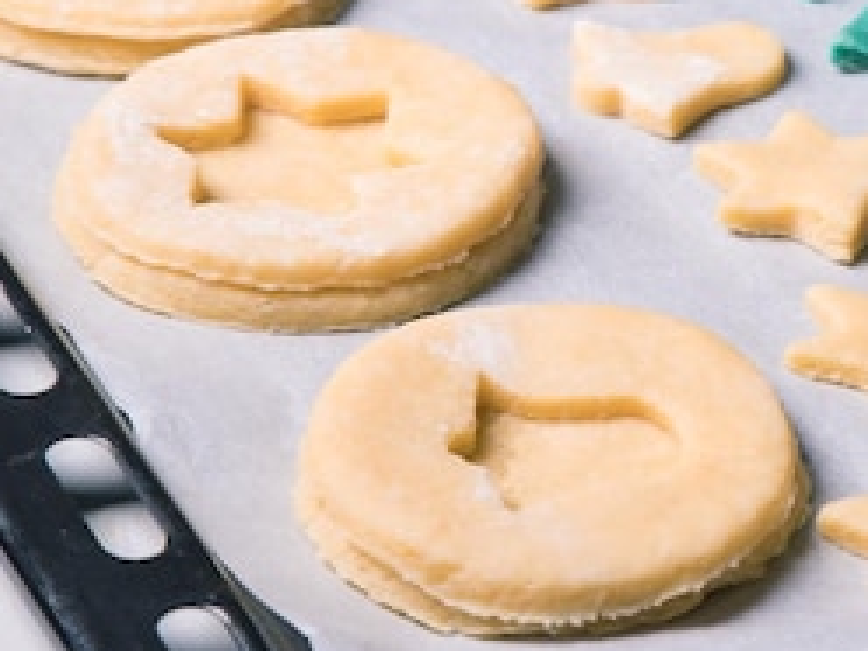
| the pale yellow dough at x=547, y=470 size along longest axis (cm) | 7.5 |
